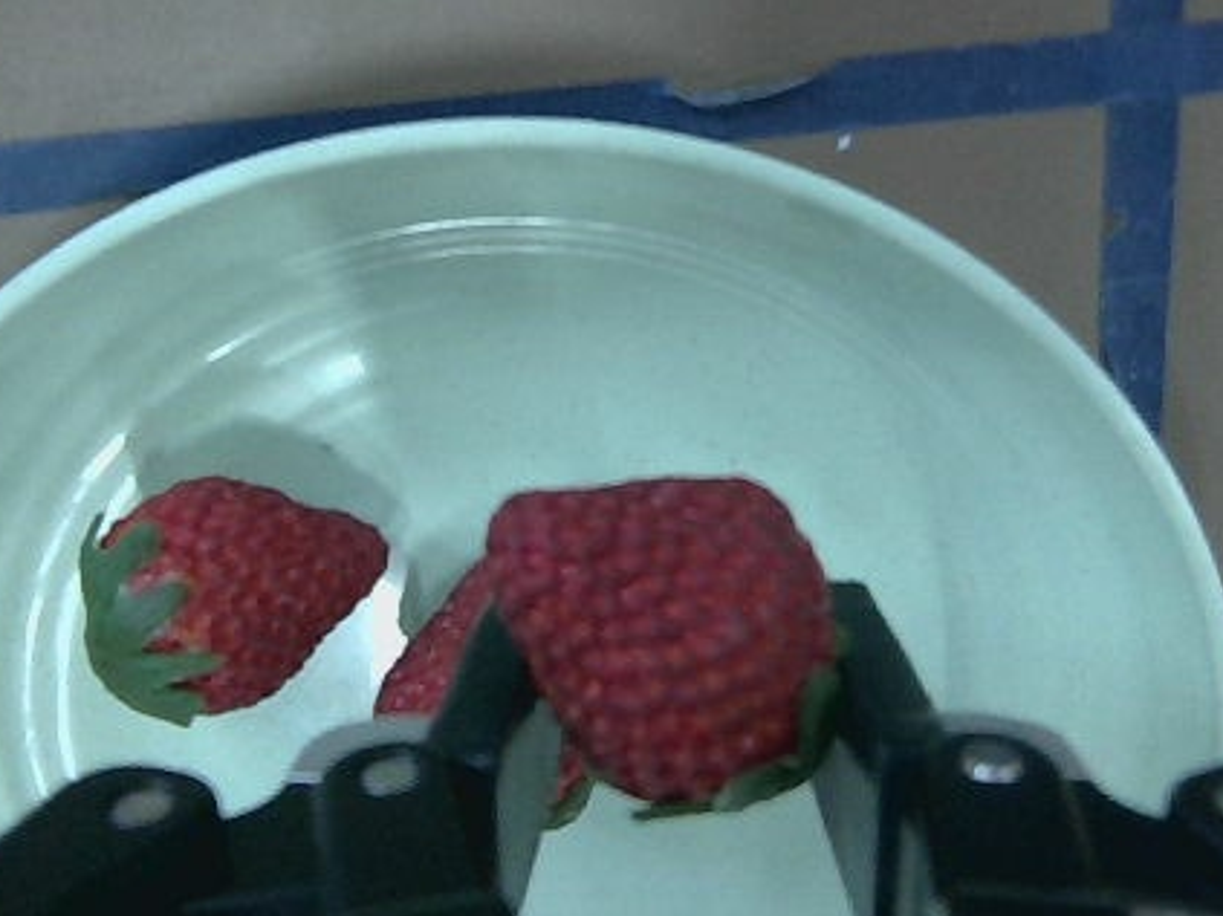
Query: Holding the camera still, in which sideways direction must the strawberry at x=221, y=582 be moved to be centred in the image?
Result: right
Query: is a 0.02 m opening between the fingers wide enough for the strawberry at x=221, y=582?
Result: No
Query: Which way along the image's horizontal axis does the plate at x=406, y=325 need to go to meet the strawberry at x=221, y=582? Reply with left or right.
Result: left
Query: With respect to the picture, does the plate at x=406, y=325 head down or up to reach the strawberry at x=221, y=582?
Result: down
